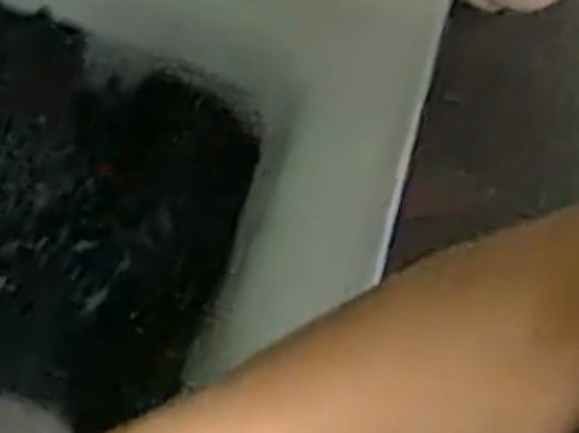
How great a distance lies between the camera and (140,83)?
798 millimetres

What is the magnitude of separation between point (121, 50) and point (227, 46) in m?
0.068

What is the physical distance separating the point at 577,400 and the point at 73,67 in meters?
0.442

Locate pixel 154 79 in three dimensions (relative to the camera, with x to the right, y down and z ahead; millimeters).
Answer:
(-86, -88, 801)

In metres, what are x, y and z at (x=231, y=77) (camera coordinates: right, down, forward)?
(-0.037, -0.089, 0.807)

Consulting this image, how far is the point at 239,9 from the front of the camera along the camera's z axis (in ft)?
2.640

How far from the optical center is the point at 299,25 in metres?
0.806

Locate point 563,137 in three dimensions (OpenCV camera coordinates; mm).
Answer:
(175, -51, 839)

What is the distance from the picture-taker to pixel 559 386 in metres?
0.450

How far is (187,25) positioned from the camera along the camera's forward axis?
2.631 feet

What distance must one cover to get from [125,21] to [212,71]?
0.211 ft

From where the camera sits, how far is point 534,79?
2.704 feet

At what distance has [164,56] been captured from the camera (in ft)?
2.630

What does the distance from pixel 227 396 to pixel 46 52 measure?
38.5 centimetres

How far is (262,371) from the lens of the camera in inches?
18.50

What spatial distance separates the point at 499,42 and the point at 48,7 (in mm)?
286

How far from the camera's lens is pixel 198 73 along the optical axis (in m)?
0.806

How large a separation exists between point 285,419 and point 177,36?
394 mm
